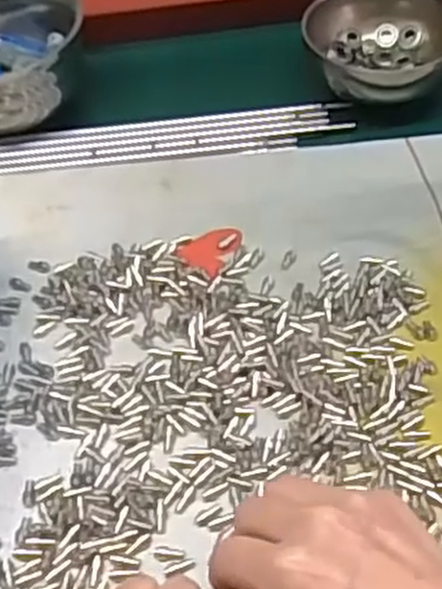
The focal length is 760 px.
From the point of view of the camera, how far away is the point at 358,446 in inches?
13.92

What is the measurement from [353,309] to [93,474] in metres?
0.159

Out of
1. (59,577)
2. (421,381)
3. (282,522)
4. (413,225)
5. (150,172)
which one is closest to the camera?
(282,522)

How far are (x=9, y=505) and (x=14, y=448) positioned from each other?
0.031m

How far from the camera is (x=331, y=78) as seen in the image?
0.510 metres

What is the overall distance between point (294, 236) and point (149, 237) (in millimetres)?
89

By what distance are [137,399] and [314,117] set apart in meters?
0.242

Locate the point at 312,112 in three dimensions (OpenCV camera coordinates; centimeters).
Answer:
(6.4, -12.3, 52.9)

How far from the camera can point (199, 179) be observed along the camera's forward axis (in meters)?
0.489

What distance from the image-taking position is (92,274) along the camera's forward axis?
0.452m

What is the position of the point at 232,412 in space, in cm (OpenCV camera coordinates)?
(0.6, 5.9, 37.8)

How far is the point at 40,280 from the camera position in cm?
45.9

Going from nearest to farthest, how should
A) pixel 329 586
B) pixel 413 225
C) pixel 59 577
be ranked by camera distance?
pixel 329 586, pixel 59 577, pixel 413 225

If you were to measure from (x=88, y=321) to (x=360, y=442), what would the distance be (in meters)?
0.167

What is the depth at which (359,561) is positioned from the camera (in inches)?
10.04

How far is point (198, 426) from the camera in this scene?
0.376 m

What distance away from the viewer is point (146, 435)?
1.238 ft

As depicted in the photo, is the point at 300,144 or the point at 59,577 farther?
the point at 300,144

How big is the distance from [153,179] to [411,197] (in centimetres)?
16.0

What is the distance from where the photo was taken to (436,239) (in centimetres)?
43.8

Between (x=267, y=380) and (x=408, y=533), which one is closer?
(x=408, y=533)

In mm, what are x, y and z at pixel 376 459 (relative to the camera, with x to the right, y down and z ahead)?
(73, 78, 349)

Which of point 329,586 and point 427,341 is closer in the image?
point 329,586
